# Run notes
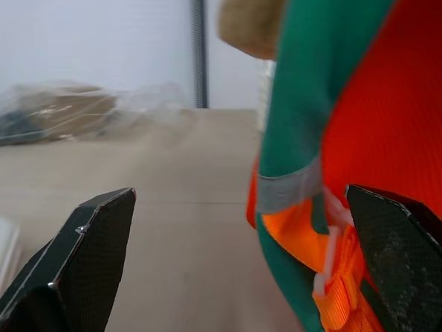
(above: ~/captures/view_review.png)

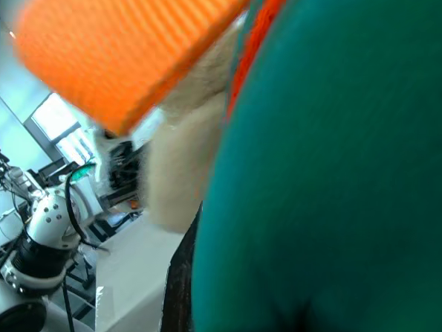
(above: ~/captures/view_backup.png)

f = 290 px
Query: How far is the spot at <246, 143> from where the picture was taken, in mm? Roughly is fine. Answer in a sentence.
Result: The camera is 64 millimeters from the spot at <246, 143>.
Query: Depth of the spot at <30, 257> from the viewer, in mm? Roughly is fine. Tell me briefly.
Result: About 322 millimeters.
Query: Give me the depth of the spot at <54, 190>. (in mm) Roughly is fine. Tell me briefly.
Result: 332 millimeters, roughly.
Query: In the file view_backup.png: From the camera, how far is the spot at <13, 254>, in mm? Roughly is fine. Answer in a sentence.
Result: The depth is 324 millimeters.
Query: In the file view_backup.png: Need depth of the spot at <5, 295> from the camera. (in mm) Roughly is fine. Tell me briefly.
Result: 315 millimeters from the camera.
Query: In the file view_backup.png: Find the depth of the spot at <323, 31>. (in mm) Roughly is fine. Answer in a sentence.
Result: It's roughly 51 millimeters from the lens.
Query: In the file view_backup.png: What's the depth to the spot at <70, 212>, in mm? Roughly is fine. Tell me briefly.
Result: About 312 millimeters.
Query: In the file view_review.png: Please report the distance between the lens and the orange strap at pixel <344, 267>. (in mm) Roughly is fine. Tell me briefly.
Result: 120 millimeters.
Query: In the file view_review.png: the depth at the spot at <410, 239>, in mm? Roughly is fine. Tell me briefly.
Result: Around 71 millimeters.
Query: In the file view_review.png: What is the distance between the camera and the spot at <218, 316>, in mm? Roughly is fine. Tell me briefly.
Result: Around 175 millimeters.
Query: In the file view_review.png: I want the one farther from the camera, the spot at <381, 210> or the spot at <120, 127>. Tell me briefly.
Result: The spot at <120, 127>, I'd say.
